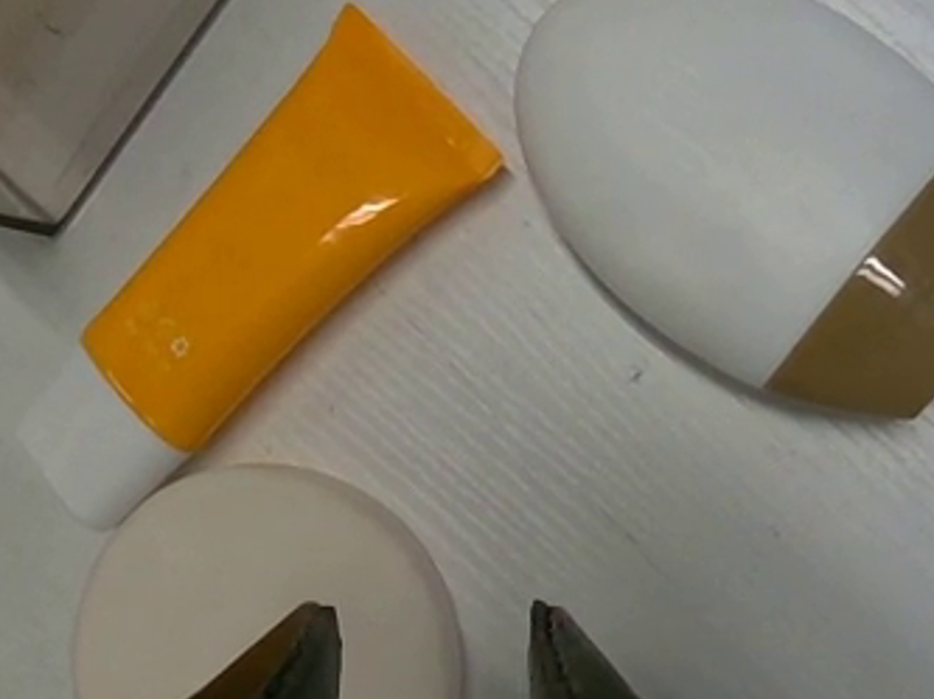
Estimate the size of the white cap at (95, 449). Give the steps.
Actual size ≈ 3.1 cm
Edges: (41, 397), (145, 498)
Apparent size = √((145 − 41)² + (498 − 397)²) = 145 px
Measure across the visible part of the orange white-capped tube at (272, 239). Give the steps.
Actual size ≈ 11.4 cm
Edges: (43, 469), (431, 80)
Apparent size = √((431 − 43)² + (469 − 80)²) = 549 px
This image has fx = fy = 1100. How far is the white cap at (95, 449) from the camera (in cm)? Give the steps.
Distance from the camera = focal length × actual size / apparent size = 1100 × 3.1 / 145 = 23.5 cm
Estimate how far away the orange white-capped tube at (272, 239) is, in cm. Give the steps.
Distance from the camera = focal length × actual size / apparent size = 1100 × 11.4 / 549 = 22.8 cm
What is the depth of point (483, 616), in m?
0.231
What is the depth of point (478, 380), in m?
0.227
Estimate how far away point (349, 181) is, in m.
0.216
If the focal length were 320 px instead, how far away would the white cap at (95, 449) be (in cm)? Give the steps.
Distance from the camera = focal length × actual size / apparent size = 320 × 3.1 / 145 = 6.8 cm
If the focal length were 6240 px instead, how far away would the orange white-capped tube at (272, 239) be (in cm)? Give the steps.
Distance from the camera = focal length × actual size / apparent size = 6240 × 11.4 / 549 = 129.6 cm
